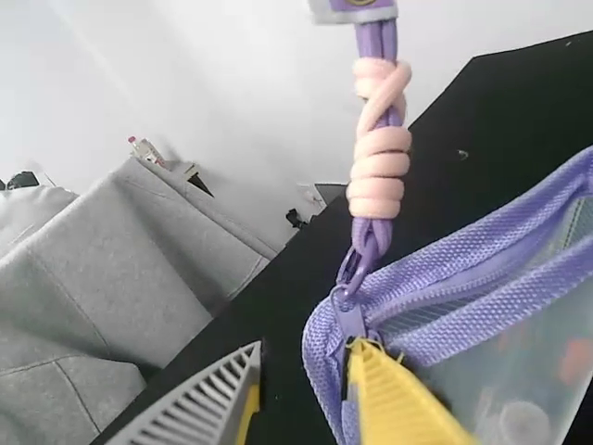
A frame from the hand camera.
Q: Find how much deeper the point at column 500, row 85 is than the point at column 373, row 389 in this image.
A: 388 mm
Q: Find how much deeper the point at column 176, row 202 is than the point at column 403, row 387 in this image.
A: 647 mm
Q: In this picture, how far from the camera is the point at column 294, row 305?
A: 445 mm
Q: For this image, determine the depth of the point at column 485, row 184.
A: 405 mm
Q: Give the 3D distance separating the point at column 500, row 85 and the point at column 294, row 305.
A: 344 mm
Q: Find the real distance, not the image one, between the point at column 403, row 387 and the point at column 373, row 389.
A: 8 mm
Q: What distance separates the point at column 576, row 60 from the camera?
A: 441 mm
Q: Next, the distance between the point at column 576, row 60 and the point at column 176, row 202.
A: 598 mm
